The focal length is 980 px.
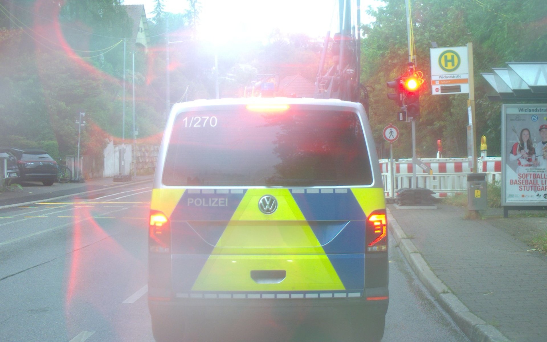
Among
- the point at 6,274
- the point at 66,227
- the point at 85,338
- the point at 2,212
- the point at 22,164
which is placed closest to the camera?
the point at 85,338

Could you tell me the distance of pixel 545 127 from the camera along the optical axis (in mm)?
18926

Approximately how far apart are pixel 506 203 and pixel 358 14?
37.2 m

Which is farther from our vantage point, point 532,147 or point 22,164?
point 22,164

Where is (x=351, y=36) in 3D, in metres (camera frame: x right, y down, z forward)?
(4.65, -7.65, 57.23)

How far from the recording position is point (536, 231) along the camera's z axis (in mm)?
16318

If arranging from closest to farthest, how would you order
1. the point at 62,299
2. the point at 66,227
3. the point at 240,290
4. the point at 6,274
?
the point at 240,290
the point at 62,299
the point at 6,274
the point at 66,227

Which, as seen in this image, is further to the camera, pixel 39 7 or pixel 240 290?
pixel 39 7

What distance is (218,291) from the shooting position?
23.0ft

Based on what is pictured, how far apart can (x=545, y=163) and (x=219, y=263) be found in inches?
523

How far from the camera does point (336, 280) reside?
699 cm

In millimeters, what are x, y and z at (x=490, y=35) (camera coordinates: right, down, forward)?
(6205, -3722, 27667)

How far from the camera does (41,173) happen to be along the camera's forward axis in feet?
120

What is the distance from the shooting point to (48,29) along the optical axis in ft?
160

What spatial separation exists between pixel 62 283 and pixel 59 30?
38.9 meters

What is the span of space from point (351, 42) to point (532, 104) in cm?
3849

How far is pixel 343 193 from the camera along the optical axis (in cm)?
700

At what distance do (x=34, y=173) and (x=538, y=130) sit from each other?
22.4 metres

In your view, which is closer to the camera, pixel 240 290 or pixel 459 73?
pixel 240 290

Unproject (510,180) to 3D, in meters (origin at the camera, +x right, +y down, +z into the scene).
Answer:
(4.64, 0.24, 18.98)

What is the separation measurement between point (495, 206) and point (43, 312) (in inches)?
581

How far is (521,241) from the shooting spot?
14977 mm

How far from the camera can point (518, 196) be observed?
62.4ft
